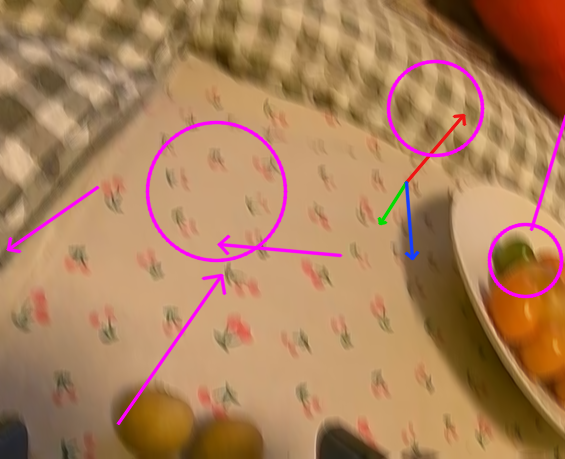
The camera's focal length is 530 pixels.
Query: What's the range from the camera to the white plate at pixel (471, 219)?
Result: about 323 mm
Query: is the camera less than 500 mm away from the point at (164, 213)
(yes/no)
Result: yes
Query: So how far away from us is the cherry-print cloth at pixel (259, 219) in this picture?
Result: about 279 mm
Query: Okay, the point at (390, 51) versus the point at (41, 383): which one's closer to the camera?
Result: the point at (41, 383)
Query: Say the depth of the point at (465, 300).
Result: about 325 mm
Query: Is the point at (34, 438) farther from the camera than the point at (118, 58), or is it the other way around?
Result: the point at (118, 58)
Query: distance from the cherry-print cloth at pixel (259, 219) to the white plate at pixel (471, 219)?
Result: about 140 mm
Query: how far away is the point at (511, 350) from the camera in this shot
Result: about 277 mm
